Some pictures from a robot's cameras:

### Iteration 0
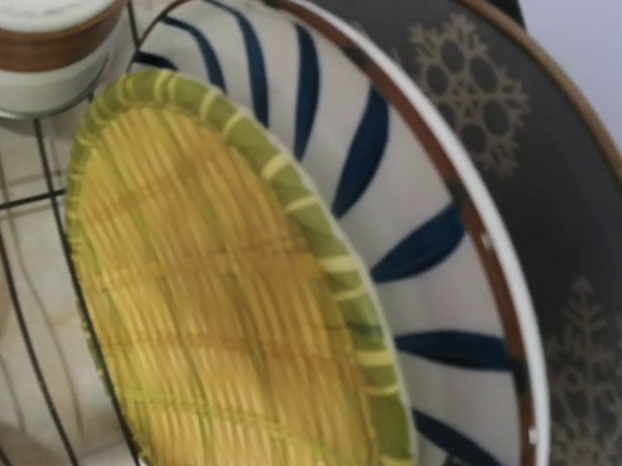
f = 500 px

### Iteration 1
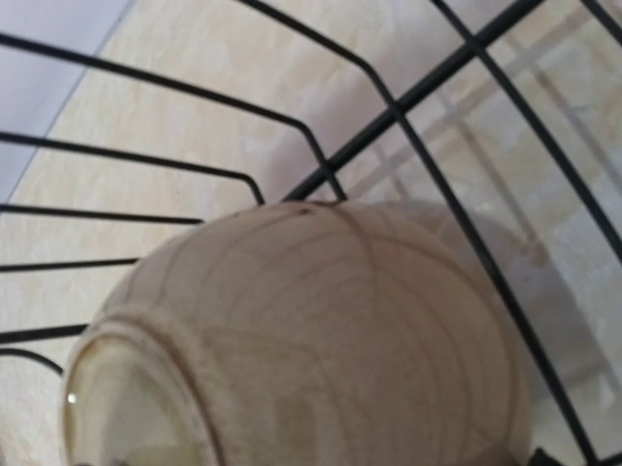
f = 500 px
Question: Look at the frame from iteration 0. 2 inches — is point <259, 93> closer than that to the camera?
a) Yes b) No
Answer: b

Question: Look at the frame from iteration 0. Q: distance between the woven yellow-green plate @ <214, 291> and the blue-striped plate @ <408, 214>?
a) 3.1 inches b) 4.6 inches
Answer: a

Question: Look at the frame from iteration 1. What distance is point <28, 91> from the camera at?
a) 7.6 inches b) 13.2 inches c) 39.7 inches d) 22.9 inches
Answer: b

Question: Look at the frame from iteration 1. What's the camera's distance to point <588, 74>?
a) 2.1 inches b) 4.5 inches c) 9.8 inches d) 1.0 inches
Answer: b

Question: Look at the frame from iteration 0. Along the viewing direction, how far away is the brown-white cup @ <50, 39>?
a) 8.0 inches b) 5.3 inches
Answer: b

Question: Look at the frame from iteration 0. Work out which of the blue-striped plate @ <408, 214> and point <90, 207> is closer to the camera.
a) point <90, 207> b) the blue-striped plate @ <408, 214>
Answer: b

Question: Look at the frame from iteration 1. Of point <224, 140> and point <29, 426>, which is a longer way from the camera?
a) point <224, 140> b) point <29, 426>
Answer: b

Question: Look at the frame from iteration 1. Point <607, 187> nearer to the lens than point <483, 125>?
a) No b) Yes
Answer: b

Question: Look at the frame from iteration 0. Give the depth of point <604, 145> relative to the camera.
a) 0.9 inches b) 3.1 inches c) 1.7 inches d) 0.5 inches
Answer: b

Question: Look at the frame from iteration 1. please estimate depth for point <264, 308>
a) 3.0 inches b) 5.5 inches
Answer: a

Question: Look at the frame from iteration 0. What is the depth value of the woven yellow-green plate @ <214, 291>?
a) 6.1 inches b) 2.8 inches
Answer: a

